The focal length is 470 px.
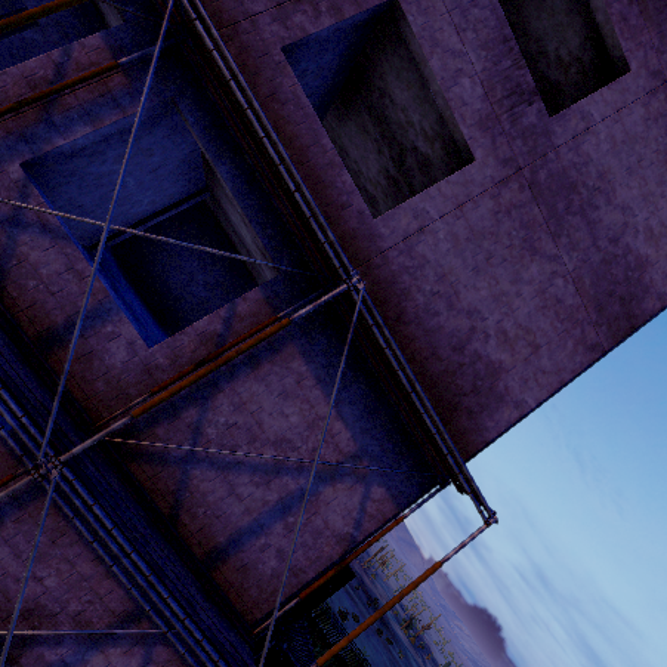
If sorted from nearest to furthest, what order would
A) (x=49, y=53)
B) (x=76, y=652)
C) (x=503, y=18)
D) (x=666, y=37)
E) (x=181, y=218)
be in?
(x=49, y=53) < (x=76, y=652) < (x=503, y=18) < (x=666, y=37) < (x=181, y=218)

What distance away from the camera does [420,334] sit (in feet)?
26.6

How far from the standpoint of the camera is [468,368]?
8350 millimetres

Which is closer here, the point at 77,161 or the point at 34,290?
the point at 34,290

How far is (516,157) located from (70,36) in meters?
13.0

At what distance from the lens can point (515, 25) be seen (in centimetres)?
1123

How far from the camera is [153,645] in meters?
7.47

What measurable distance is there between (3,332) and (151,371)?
1.78m

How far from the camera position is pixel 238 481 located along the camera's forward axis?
760 cm

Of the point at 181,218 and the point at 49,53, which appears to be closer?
the point at 49,53

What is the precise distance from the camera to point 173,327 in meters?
18.8

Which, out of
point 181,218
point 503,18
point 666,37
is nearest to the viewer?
point 503,18

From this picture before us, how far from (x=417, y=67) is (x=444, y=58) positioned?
1.16 metres

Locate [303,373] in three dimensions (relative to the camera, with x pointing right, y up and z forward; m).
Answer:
(-0.44, -0.65, 7.73)

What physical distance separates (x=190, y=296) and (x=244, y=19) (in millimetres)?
12700

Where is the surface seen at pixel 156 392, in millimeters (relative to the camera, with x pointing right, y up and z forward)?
(-2472, -844, 7028)

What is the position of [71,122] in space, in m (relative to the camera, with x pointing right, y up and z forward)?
(-3.51, 2.87, 6.87)

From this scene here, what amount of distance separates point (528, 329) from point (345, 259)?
447 centimetres

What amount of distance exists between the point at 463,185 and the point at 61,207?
8.07m

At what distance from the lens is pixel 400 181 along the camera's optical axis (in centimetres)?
1226

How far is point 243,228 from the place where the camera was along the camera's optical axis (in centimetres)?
1256

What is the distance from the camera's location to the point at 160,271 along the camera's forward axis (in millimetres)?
18575

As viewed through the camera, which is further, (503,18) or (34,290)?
(503,18)
